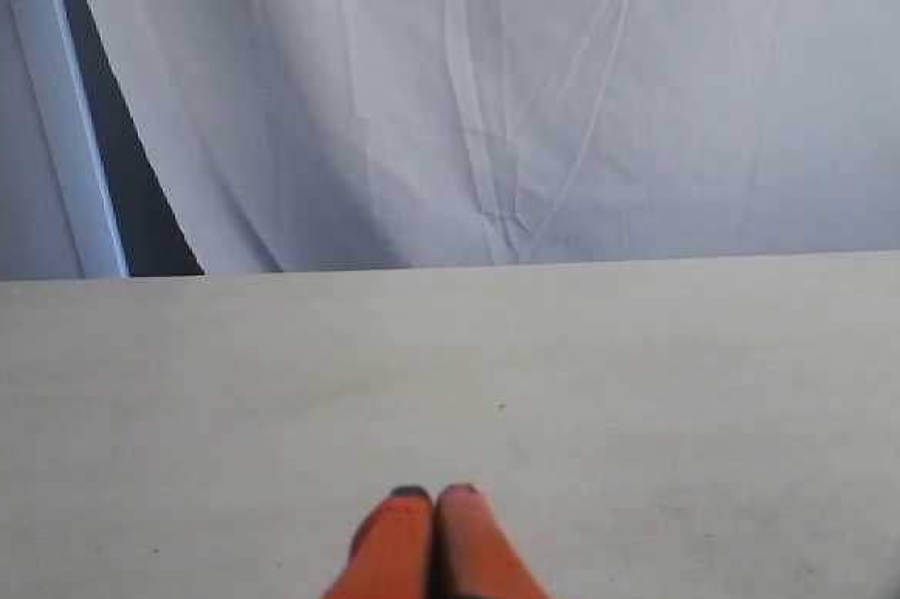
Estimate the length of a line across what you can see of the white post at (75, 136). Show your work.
True span ≈ 4.5 cm
Edge pixels: (46, 143), (93, 132)
Span in pixels = √((93 − 46)² + (143 − 132)²) = 48 px
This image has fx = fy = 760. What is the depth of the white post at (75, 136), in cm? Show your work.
Distance from the camera = focal length × true span / span in pixels = 760 × 4.5 / 48 = 71.2 cm
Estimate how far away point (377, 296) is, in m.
0.63
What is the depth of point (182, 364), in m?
0.54
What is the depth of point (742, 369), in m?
0.52
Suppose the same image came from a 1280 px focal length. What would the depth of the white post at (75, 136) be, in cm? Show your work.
Distance from the camera = focal length × true span / span in pixels = 1280 × 4.5 / 48 = 120.0 cm
